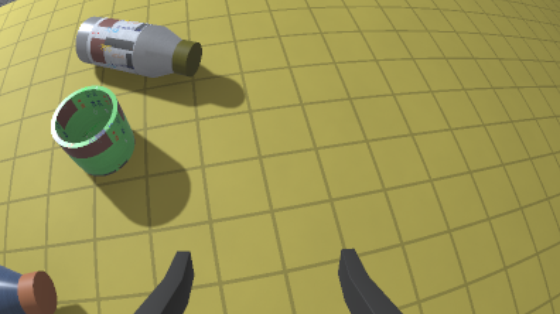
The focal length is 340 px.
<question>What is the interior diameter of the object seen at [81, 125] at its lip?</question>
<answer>1.8 in.</answer>
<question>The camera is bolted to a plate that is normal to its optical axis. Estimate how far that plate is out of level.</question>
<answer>29 degrees.</answer>
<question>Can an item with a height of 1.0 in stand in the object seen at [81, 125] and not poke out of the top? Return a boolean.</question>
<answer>True</answer>
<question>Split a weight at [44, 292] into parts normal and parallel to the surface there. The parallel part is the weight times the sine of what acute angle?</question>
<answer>90 degrees.</answer>
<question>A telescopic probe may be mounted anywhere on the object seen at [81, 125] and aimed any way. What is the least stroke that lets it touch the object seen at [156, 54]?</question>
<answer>1.6 in.</answer>
